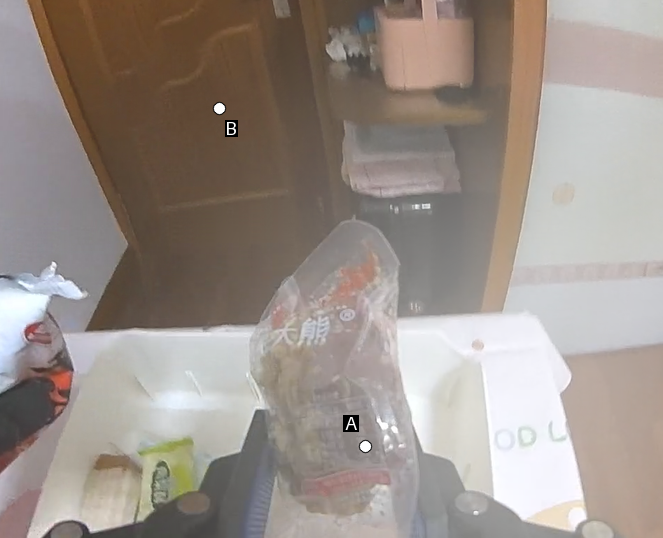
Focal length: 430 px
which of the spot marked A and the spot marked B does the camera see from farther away the spot marked B
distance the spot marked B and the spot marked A 136.4 centimetres
